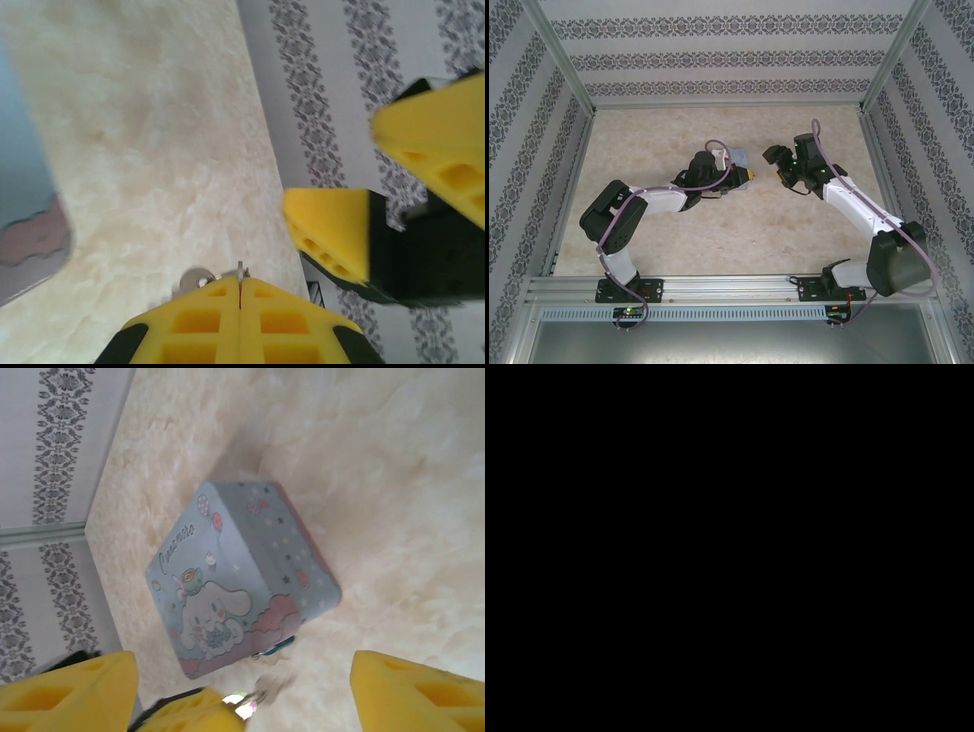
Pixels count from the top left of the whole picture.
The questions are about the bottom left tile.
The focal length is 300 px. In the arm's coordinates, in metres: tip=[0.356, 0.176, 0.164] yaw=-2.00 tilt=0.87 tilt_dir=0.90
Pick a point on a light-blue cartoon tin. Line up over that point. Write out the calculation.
Light-blue cartoon tin: at (235, 588)
Where the gripper would land: (424, 566)
Gap right in the picture ≈ -0.098 m
Gap up in the picture ≈ -0.024 m
Picture right, in the arm's axes = (cos(yaw), sin(yaw)) = (cos(-2.00), sin(-2.00)) = (-0.416, -0.909)
Picture up, in the arm's axes = (-sin(yaw), cos(yaw)) = (0.909, -0.416)
Move = gap right × picture right + gap up × picture up = -0.098 × (-0.416, -0.909) + (-0.024) × (0.909, -0.416) = (0.019, 0.099) m
New position = tip + move = (0.356, 0.176) + (0.019, 0.099) = (0.375, 0.275) m
Distance to move = √(0.019² + 0.099²) = 0.101 m
Lined up before moving (within 0.02 m)? 0.101 ≥ 0.02, so no
